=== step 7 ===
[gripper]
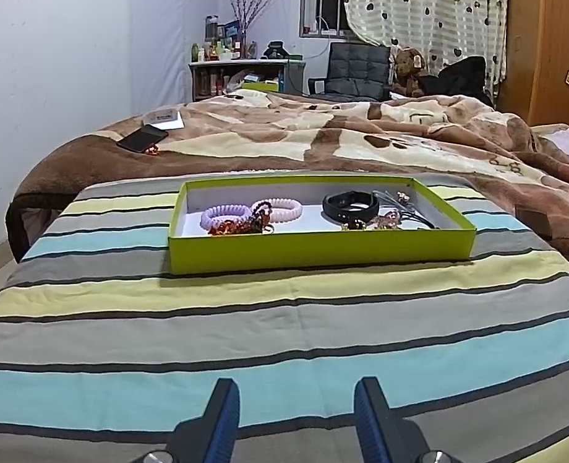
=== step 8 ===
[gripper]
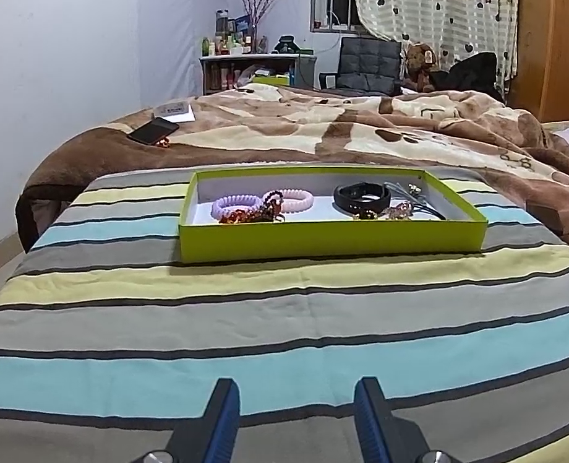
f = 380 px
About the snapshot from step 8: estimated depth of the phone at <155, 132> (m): 1.0
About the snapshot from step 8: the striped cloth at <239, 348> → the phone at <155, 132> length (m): 0.9
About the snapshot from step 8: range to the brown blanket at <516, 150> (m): 1.1
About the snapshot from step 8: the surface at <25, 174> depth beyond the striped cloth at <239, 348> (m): 1.1
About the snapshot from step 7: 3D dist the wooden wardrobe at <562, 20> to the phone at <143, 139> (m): 2.1
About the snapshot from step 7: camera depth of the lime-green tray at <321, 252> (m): 0.3
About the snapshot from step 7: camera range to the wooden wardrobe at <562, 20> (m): 1.4
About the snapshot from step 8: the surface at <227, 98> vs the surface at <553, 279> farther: surface at <227, 98>
